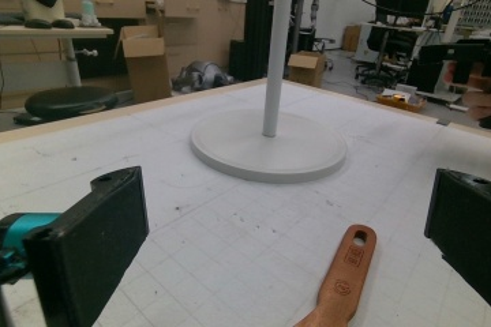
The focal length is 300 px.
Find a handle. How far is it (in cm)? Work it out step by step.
Position in the image: (348, 270)
Edge pixels: (327, 274), (360, 292)
Size in pixels = √((360 - 327)² + (292 - 274)²) = 38 px
Real size ≈ 2.4 cm
Distance = focal length × real size / size in pixels = 300 × 2.4 / 38 = 18.9 cm
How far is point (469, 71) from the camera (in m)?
0.369
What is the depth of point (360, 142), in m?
0.438
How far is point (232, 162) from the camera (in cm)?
32.8
